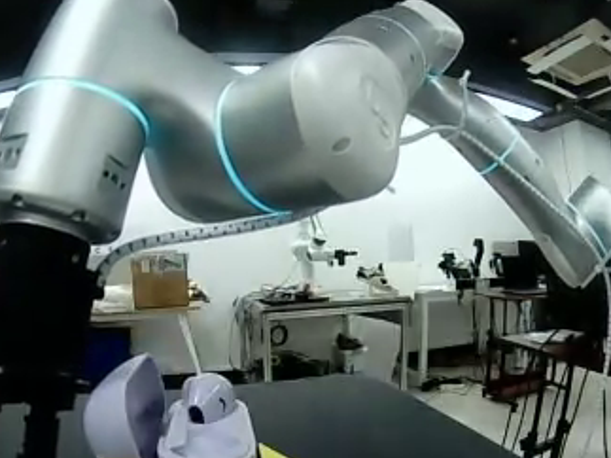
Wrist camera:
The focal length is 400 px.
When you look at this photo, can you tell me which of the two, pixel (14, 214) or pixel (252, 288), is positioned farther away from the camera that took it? pixel (252, 288)
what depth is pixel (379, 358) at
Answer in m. 3.00
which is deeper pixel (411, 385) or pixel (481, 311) pixel (481, 311)
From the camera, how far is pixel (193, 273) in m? 2.95
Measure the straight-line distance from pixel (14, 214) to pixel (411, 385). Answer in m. 3.19
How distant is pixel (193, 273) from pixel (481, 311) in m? 2.58
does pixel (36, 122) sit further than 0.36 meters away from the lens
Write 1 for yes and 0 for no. 0
